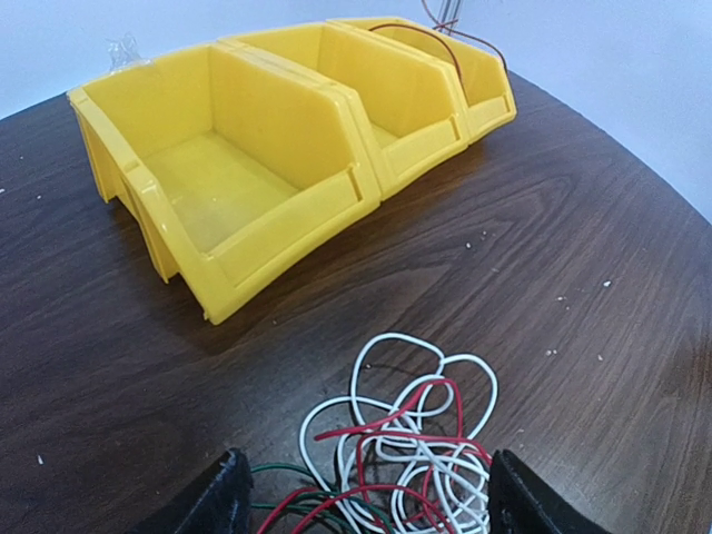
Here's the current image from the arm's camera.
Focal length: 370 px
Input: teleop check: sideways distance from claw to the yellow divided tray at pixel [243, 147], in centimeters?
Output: left 9.5 centimeters
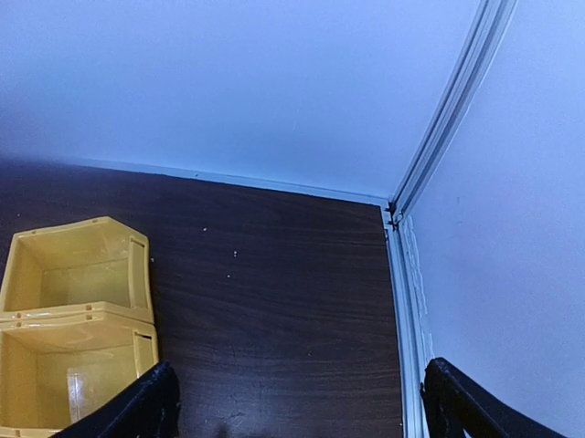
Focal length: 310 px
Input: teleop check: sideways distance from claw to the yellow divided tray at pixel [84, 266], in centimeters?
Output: left 28.9 centimeters
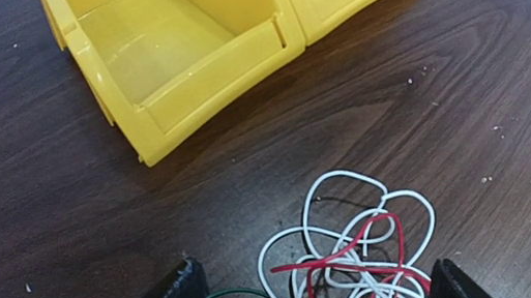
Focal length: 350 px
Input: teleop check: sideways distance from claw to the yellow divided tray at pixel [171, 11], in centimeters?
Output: left 11.7 centimeters
